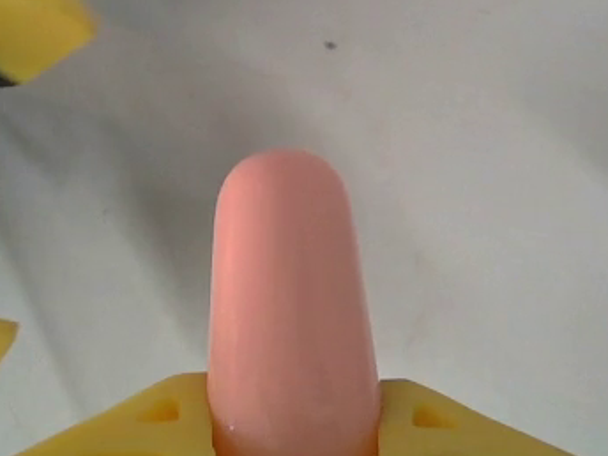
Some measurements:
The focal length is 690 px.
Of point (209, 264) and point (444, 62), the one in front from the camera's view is point (444, 62).
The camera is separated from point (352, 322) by 9 centimetres.
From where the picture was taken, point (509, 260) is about 20 centimetres away.
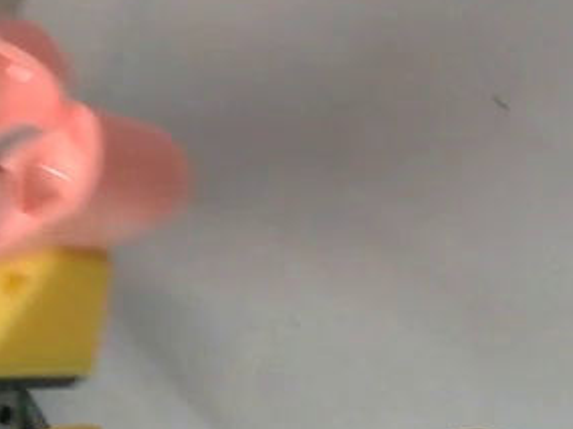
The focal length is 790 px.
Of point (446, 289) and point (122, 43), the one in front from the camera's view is point (446, 289).
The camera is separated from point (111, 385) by 45 centimetres.
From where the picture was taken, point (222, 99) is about 43 centimetres away.
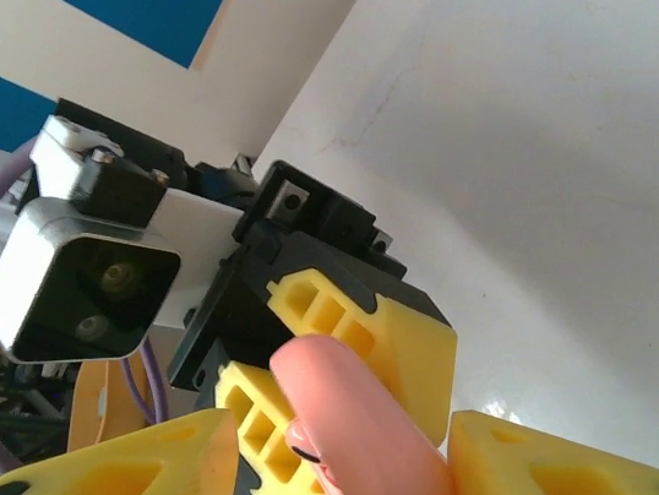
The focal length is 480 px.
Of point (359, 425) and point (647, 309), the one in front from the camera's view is point (359, 425).
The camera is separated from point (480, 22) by 40 centimetres.
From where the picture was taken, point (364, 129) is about 50 centimetres away.
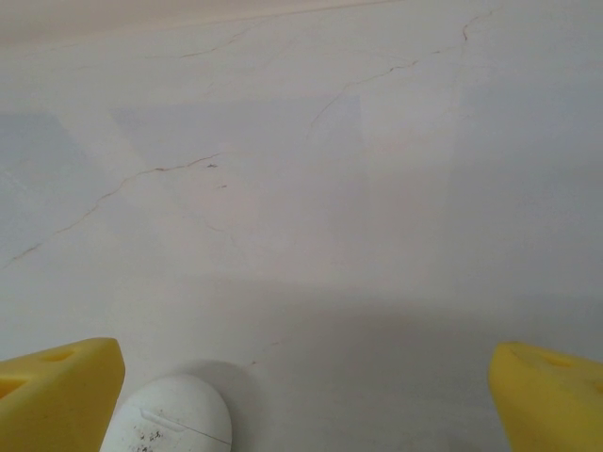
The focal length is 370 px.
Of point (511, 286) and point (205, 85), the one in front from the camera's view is point (511, 286).
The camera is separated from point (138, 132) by 30 centimetres.
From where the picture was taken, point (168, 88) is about 34 centimetres away.
